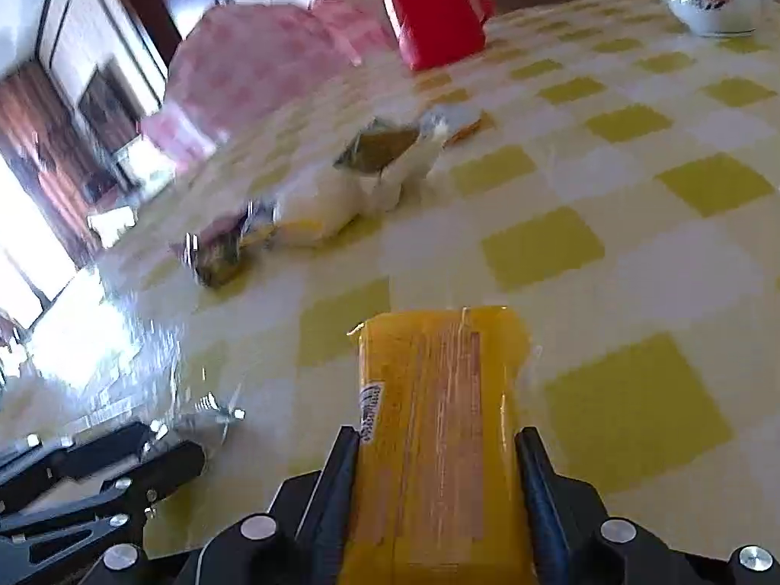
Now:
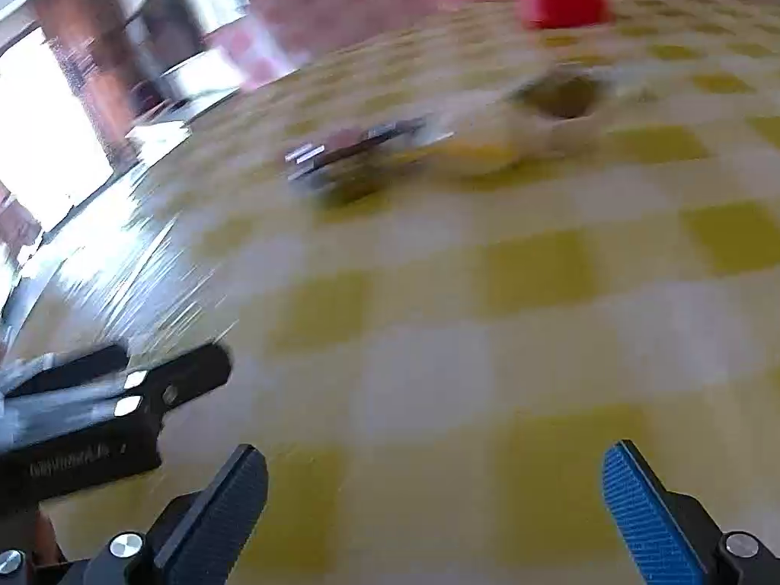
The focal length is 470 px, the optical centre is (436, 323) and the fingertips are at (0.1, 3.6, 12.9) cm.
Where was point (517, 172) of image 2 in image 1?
[352, 230]
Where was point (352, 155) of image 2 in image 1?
[216, 245]
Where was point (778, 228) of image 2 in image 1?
[585, 231]
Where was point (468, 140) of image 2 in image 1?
[295, 215]
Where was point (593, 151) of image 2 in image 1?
[421, 194]
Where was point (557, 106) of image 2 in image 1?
[365, 165]
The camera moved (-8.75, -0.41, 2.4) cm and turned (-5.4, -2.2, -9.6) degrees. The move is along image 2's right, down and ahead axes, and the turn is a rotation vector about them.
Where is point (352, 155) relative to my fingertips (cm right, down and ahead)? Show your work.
Match in image 1: (216, 245)
Lens distortion: too large to triangulate
Estimated depth ≈ 33.2 cm
Right of the camera ≈ -6.3 cm
Down from the camera ≈ -12.6 cm
From the fingertips = (right, down, depth) - fingertips = (-6.3, -12.6, 33.2) - (0.1, 3.6, 12.9) = (-6.4, -16.2, 20.3) cm
If I closed now, would that point be between the fingertips? no
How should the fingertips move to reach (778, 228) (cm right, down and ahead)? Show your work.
Match in image 1: (585, 231)
Lens distortion: too large to triangulate
Estimated depth ≈ 19.8 cm
Right of the camera ≈ 18.3 cm
Down from the camera ≈ -5.1 cm
From the fingertips = (right, down, depth) - fingertips = (18.3, -5.1, 19.8) - (0.1, 3.6, 12.9) = (18.2, -8.7, 6.9) cm
If I closed now, would that point be between the fingertips? no
